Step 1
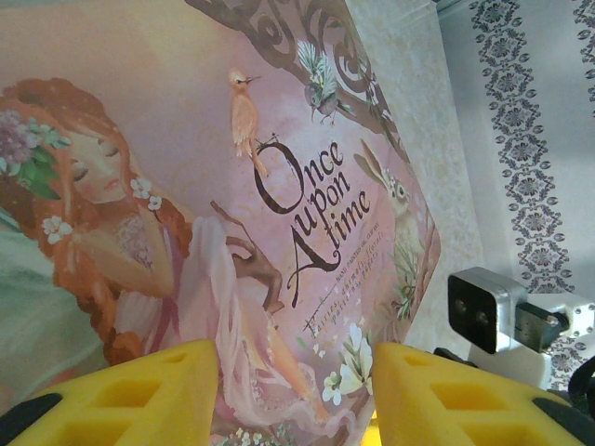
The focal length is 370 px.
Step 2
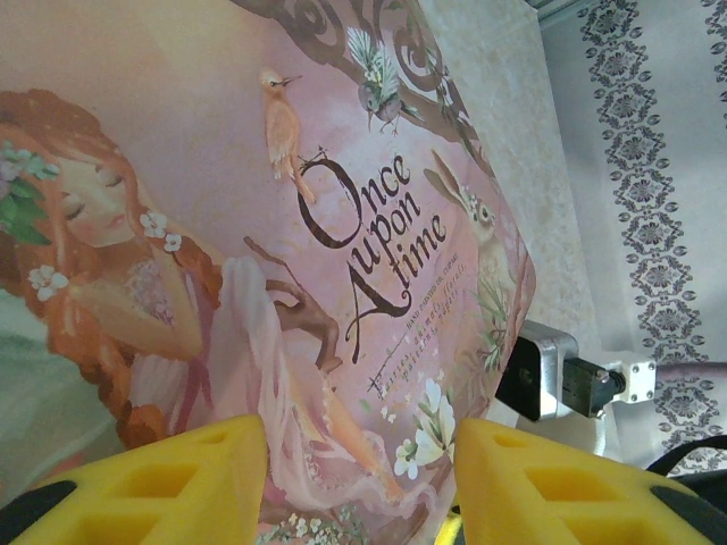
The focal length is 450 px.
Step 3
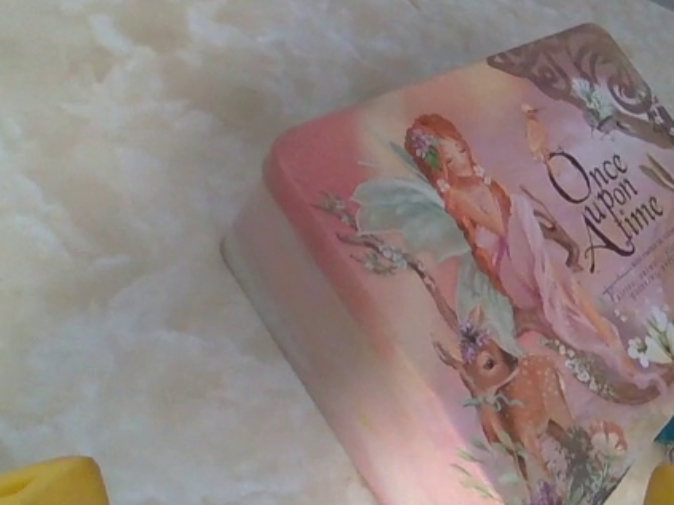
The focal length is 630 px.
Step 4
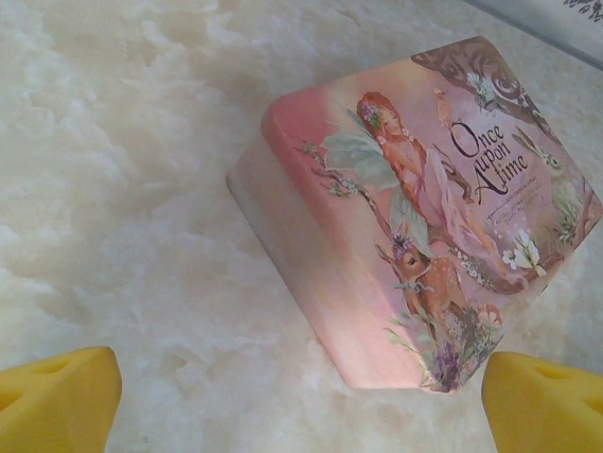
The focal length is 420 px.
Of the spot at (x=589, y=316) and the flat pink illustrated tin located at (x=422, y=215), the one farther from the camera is the spot at (x=589, y=316).
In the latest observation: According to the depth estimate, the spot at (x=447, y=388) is 8.1in from the camera.
